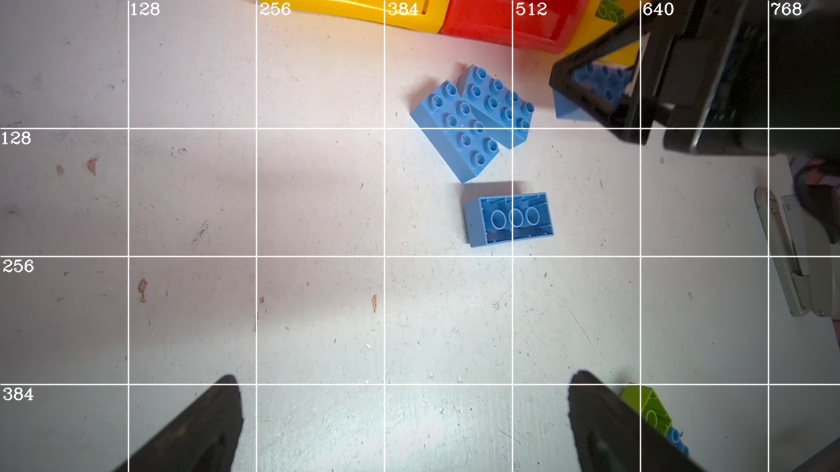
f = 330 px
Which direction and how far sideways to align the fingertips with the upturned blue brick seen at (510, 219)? 8.1 cm to the right
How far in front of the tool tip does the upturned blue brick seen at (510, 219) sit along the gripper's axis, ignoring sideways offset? approximately 14.8 cm
